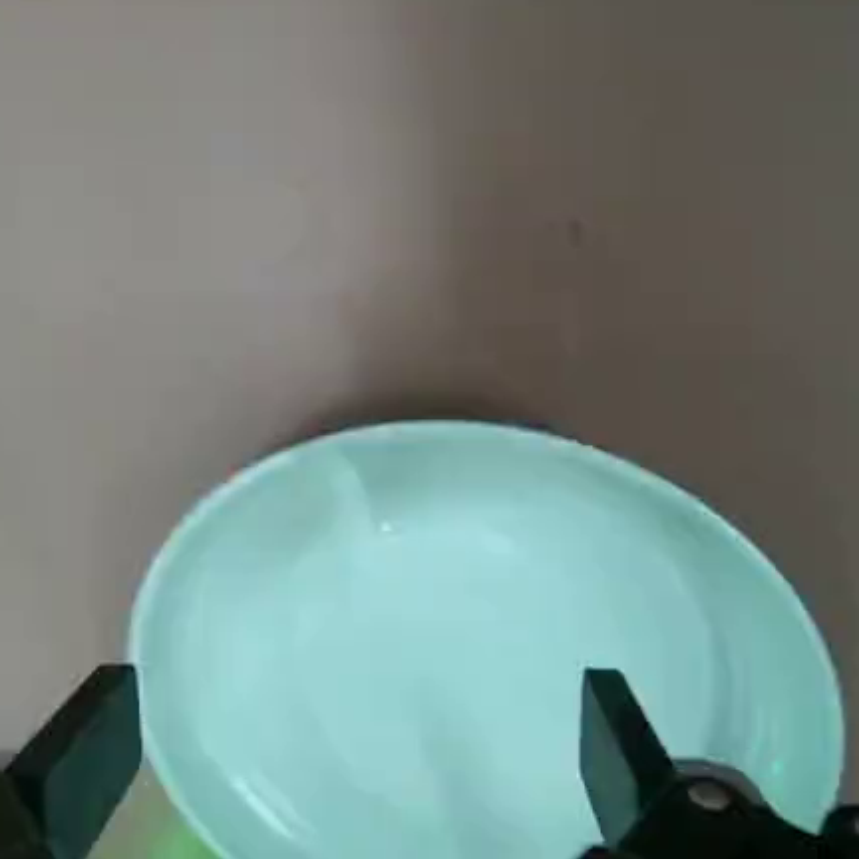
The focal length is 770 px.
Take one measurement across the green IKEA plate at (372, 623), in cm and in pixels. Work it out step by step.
Physical span ≈ 18.4 cm
Opposite edges: (132, 659), (828, 659)
Span in pixels = 828 - 132 = 696 px
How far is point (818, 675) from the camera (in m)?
0.194
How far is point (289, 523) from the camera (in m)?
0.217
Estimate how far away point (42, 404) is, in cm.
22.8
